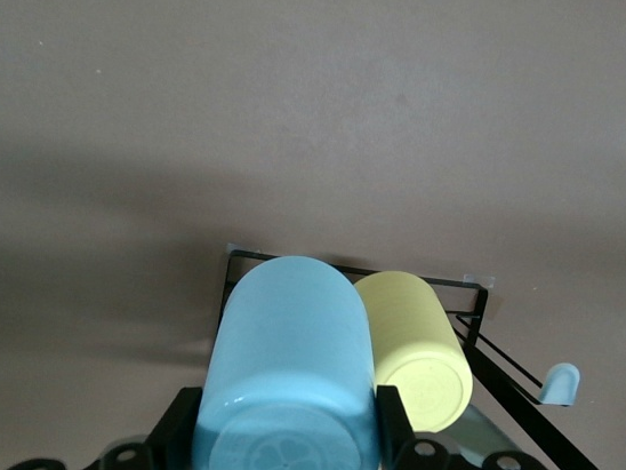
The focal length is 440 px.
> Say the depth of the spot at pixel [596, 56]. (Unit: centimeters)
around 37.5 cm
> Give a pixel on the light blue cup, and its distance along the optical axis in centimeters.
[286, 381], 12.9 cm
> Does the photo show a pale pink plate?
no
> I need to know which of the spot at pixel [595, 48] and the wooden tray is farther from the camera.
no wooden tray visible
